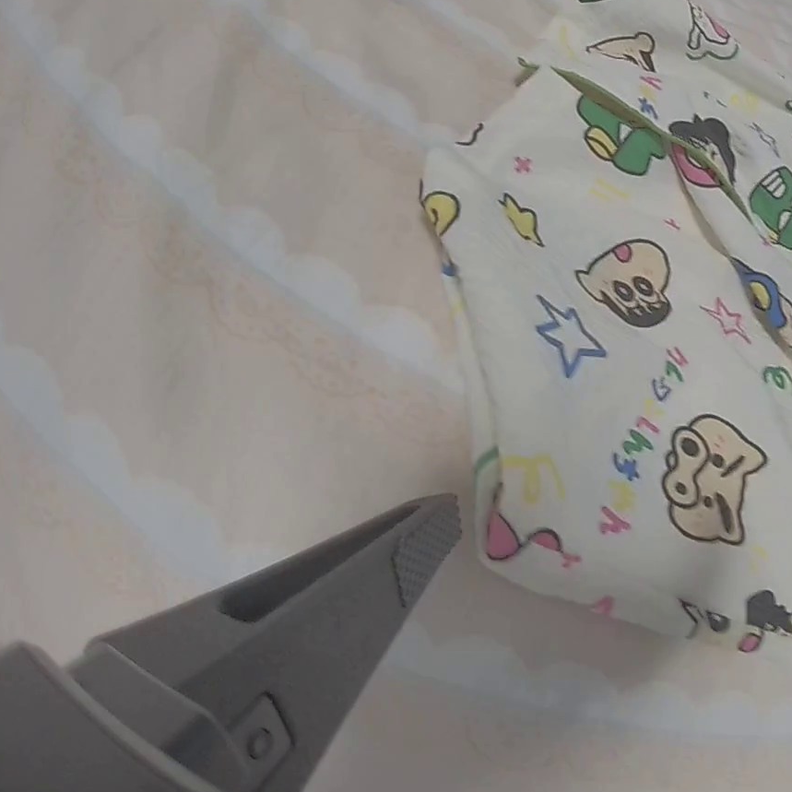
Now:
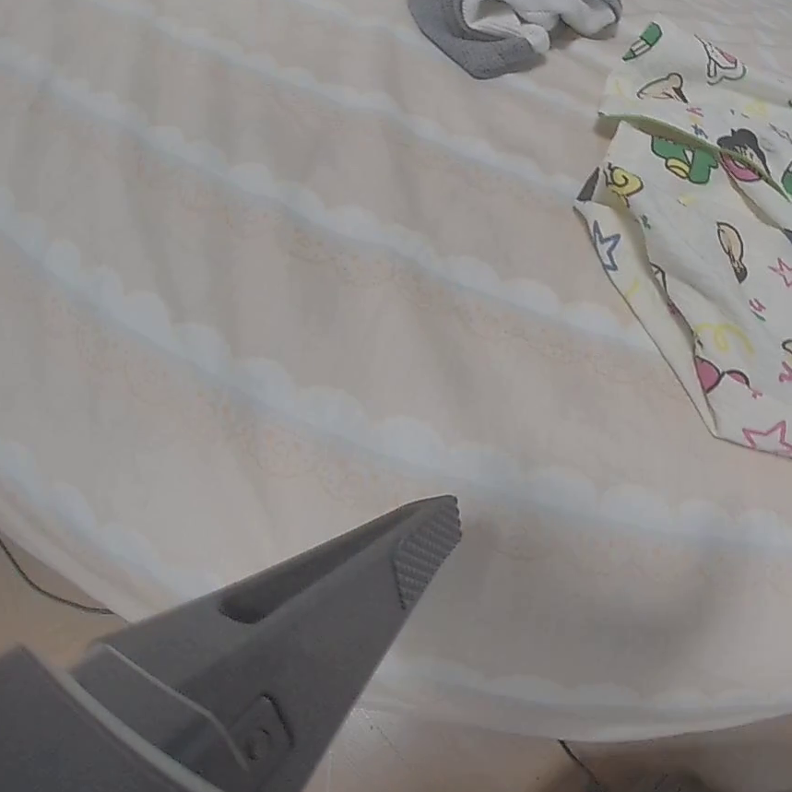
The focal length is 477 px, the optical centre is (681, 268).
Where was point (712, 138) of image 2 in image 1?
[663, 120]
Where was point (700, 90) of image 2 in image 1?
[673, 62]
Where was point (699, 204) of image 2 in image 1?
[622, 200]
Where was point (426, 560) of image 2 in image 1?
on the gripper
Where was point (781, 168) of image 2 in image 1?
[752, 179]
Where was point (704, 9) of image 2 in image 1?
out of view
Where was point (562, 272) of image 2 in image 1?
[381, 258]
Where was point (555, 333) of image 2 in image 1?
[334, 346]
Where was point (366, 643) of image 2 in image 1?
on the gripper
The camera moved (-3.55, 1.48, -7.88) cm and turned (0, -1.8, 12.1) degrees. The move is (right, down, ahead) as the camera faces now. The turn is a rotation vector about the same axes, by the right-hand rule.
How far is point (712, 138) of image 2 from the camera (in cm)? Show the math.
Same point in image 1: (663, 120)
Lens distortion: small
Corrected for the turn = (663, 120) rotated by (0, 1.8, -12.1) degrees = (647, 126)
Disparity in x = 647 - 712 = -65 px
Pixels from centre = 647 - 681 = -34 px
Depth = (focal length · move right - pixels from centre · move ahead) / disparity = (477 · (-3.55) - (-34) · (-7.88)) / (-65) = (-1693.35 - 267.92) / (-65) = -1961.27 / (-65) = 30.2 cm
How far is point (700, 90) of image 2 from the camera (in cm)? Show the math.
Same point in image 1: (673, 62)
Lens distortion: too large to triangulate
Depth by eye ≈ 35.2 cm
